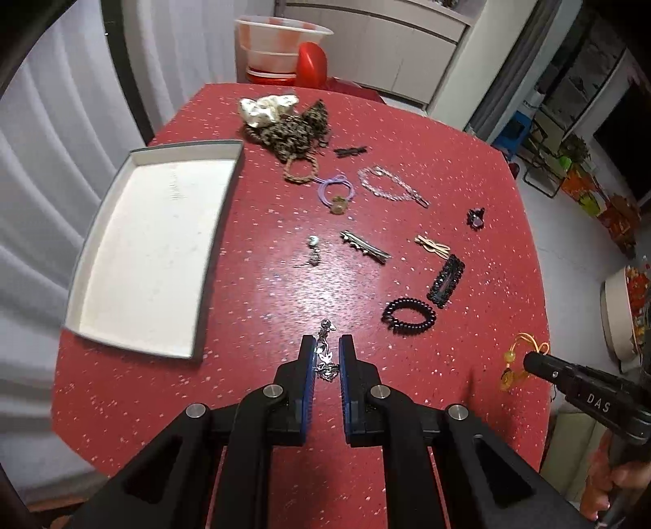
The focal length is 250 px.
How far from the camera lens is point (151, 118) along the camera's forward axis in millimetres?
485

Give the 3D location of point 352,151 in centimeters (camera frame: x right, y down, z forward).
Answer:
(4.0, -20.0, 36.0)

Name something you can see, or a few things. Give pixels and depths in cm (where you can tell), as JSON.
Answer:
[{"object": "bead", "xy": [508, 356], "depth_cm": 20.1}, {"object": "red speckled table", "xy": [468, 171], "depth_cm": 40.0}, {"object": "silver charm chain", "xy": [326, 358]}, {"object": "white scrunchie", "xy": [262, 111], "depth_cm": 30.9}]

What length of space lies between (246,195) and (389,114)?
35.8 cm

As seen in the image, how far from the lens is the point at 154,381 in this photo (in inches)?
8.16

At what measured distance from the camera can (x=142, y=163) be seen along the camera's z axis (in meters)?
0.300

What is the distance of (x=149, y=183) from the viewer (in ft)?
0.950

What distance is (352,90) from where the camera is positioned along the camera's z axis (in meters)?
0.867

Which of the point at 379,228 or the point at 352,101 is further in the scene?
the point at 352,101

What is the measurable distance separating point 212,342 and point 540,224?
6.306 feet

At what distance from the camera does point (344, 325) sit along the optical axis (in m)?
0.262

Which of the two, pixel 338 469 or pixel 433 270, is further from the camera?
pixel 433 270

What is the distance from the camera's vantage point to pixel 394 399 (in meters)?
0.074

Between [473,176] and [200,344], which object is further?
[473,176]

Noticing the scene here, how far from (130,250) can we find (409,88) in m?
1.847

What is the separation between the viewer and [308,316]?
260mm

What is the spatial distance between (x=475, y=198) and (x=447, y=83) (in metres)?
1.398

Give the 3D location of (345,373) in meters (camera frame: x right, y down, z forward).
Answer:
(0.007, 0.037, 0.092)
